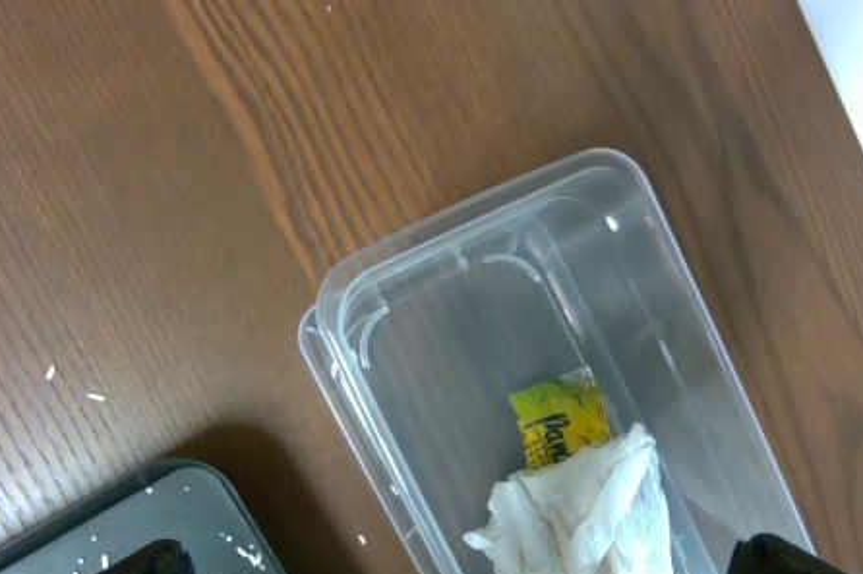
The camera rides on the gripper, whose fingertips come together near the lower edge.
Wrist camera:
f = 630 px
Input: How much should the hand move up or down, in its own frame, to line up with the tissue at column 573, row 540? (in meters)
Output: down by 0.14 metres
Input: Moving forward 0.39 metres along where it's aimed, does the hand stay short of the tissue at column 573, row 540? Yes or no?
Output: no
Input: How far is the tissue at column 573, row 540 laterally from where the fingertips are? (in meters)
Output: right by 0.06 metres
